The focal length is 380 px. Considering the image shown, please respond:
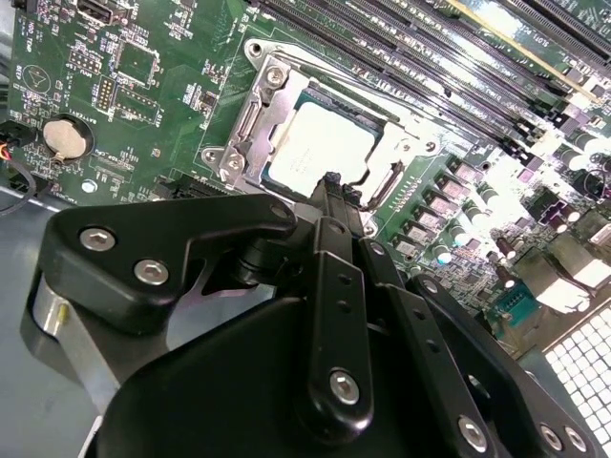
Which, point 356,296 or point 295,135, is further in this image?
point 295,135

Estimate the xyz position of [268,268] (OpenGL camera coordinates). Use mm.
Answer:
(-10, -12, -109)

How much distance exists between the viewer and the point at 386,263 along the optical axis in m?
0.118

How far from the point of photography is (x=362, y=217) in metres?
0.203

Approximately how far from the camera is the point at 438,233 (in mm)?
214

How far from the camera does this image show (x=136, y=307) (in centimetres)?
6.6

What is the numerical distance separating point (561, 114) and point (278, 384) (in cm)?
16.9

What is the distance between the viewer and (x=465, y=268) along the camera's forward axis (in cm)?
22.7

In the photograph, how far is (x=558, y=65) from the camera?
6.44 inches

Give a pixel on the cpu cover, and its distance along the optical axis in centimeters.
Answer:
[249, 129], 17.8 centimeters

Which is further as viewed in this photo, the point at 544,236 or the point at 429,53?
the point at 544,236

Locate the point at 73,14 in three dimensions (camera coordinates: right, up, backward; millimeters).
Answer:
(-98, 90, -158)

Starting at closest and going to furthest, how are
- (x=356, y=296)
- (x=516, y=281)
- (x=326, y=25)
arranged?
(x=356, y=296) → (x=326, y=25) → (x=516, y=281)

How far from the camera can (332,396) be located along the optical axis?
6.0cm

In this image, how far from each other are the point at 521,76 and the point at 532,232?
0.090 m

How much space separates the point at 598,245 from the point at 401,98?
13.3cm

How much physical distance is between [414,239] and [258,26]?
13.2 centimetres

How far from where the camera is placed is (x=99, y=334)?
0.067 m
